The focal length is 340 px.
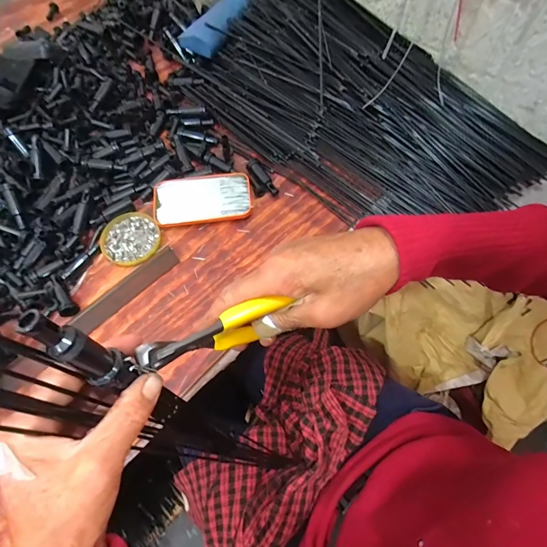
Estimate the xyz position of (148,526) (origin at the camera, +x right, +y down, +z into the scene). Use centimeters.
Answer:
(-35.0, 71.1, 96.4)

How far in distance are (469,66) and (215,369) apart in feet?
1.988

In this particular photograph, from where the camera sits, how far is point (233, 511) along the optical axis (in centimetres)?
49.6

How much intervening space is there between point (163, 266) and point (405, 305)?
49.2 cm

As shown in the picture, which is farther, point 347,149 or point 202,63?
point 202,63

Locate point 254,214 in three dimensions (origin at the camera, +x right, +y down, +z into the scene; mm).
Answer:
(-30, -91, 527)

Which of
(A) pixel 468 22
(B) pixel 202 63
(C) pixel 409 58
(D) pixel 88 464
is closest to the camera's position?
(D) pixel 88 464

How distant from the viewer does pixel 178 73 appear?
63.2 cm

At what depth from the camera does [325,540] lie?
1.376 feet

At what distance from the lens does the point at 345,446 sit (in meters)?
0.502

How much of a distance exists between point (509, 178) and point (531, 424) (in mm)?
458

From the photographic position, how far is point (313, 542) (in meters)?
0.431

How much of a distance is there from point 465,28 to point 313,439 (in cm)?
64.3

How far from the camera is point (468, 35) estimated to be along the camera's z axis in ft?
1.681

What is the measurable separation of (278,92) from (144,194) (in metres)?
0.283

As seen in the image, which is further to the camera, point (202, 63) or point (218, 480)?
point (202, 63)

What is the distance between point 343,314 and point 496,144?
1.557 ft

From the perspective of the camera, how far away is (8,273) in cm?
48.6

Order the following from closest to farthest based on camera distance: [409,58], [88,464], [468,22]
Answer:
1. [88,464]
2. [468,22]
3. [409,58]

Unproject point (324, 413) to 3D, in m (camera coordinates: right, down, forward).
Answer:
(0.078, 0.214, 0.525)

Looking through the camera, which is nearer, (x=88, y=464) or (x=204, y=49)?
(x=88, y=464)

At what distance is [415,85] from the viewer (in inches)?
21.76

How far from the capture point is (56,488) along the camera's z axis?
18.8 cm
